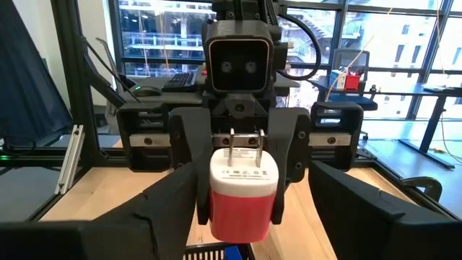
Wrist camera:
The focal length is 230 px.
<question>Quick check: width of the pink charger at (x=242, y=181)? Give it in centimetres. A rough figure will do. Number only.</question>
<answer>3</answer>
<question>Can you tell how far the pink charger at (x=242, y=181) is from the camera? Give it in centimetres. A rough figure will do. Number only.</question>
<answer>9</answer>
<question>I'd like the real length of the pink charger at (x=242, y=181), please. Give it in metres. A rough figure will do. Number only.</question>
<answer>0.04</answer>
